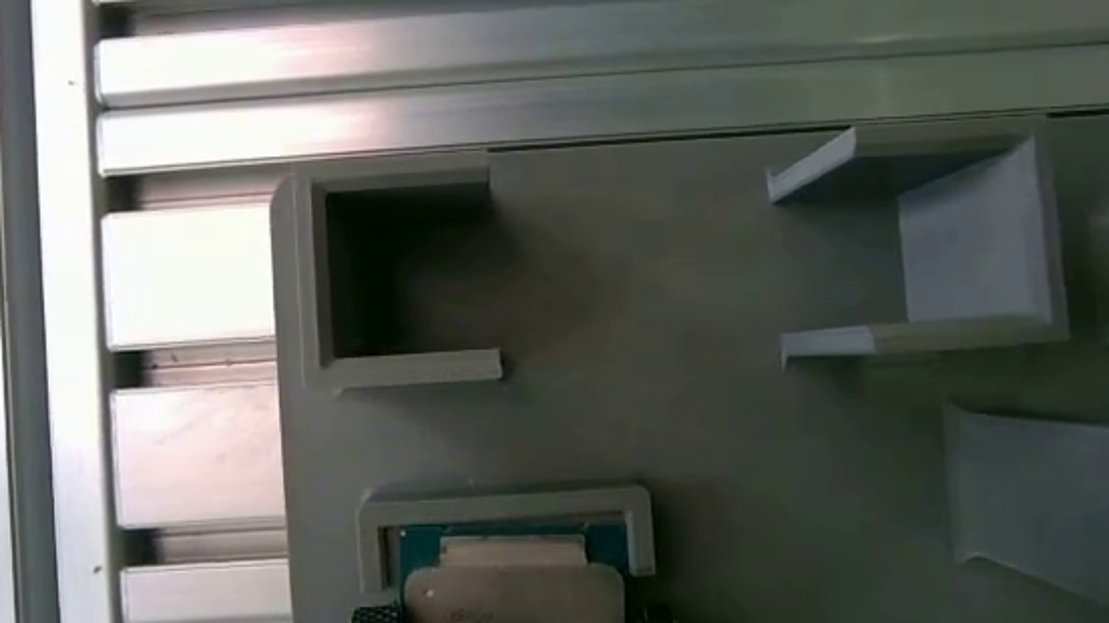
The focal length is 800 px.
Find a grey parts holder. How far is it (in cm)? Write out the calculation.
Location: (965, 185)
Opposite edges: (907, 125), (924, 350)
Apparent span = sqrt((924 - 907)^2 + (350 - 125)^2) = 226 px
Real span ≈ 3.8 cm
Distance from the camera = focal length * real span / apparent span = 800 * 3.8 / 226 = 13.5 cm
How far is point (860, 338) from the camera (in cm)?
13.4
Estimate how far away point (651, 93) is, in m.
0.178
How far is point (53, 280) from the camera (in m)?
0.180
